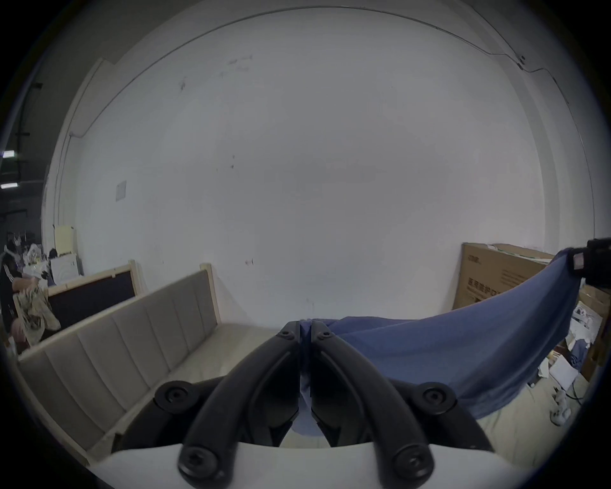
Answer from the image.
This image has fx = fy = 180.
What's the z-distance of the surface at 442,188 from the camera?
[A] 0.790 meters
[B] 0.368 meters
A

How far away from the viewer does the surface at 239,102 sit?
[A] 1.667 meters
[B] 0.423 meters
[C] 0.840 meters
C

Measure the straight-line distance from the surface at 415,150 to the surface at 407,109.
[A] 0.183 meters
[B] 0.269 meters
B

